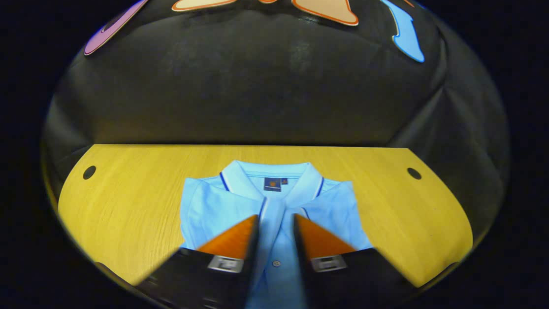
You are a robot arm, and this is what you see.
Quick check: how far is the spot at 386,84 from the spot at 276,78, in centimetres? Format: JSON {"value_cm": 25.3}
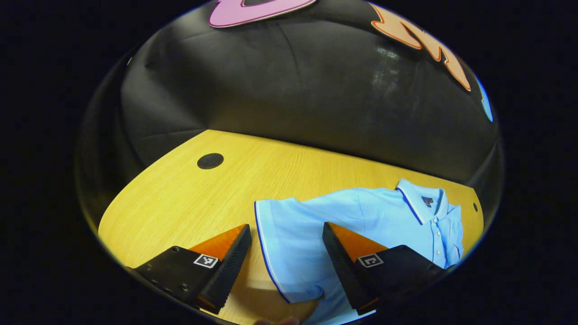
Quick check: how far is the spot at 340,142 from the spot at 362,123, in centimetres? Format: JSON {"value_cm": 6.6}
